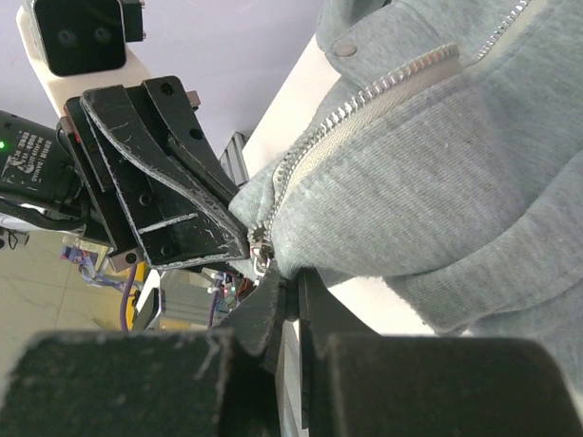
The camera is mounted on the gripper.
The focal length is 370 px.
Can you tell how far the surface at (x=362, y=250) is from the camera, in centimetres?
12.7 centimetres
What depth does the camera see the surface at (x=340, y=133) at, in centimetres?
12.2 centimetres
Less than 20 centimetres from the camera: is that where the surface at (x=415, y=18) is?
no
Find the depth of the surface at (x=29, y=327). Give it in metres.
2.339 metres
